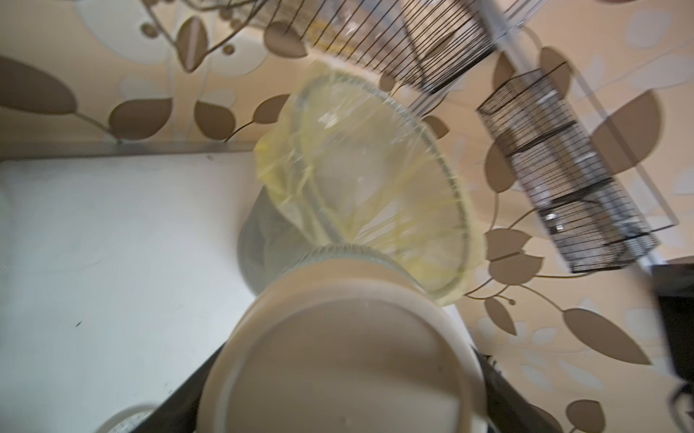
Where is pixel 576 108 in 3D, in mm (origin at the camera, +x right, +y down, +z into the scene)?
(486, -213, 510)

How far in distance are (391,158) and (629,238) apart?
50.0cm

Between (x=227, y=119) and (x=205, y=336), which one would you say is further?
(x=227, y=119)

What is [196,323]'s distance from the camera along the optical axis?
0.342 m

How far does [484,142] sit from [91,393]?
0.835m

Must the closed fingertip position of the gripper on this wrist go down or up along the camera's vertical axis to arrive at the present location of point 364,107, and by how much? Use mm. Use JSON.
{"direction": "up", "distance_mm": 189}

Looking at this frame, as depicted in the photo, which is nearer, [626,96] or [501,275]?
[626,96]

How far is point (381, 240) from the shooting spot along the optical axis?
42.7 centimetres

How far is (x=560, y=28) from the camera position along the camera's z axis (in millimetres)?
505

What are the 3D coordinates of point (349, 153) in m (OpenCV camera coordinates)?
(0.006, -0.095, 0.393)

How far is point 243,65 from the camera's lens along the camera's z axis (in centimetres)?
36.7

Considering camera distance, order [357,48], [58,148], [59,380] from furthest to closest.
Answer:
[357,48], [58,148], [59,380]

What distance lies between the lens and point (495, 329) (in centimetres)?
71.7

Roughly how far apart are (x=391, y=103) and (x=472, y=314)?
2.255 ft

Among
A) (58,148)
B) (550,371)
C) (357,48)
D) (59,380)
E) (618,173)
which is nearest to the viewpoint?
(59,380)

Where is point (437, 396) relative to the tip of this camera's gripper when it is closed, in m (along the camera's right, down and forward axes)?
(0.027, 0.000, -0.024)

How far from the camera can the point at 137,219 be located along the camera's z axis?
0.349m

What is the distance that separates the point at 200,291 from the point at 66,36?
30.7cm

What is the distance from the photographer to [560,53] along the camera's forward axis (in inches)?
20.14

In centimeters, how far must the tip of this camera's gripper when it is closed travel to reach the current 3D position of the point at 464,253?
24.6

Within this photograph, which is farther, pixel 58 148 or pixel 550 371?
pixel 550 371

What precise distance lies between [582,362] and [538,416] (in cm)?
79.7

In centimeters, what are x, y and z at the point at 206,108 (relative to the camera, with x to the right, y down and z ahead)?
(-23.2, -16.8, 40.3)

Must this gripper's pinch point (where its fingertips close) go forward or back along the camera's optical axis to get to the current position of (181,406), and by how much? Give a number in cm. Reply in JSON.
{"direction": "back", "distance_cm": 3.3}

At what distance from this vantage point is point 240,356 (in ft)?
0.211

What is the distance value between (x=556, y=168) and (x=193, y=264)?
728 millimetres

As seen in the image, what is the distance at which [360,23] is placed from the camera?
15.55 inches
